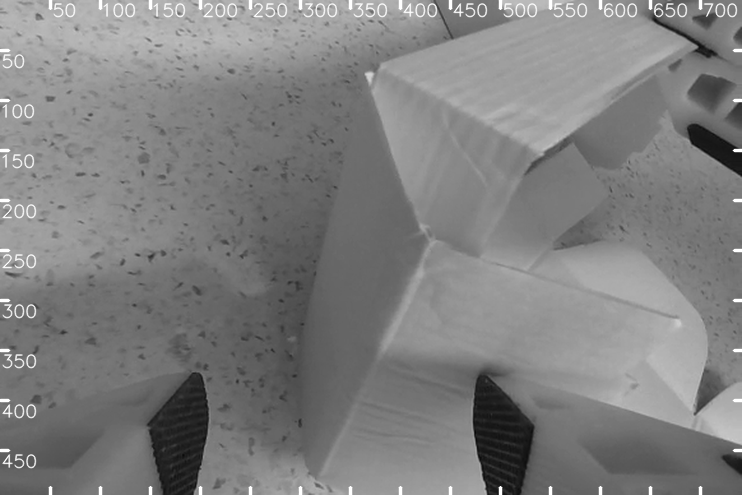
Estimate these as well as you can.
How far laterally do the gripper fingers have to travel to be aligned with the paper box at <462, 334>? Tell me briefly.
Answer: I'd say 0.9 inches to the right.
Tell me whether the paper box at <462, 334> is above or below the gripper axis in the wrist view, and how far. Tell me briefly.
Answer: 0.5 inches up relative to the gripper axis.
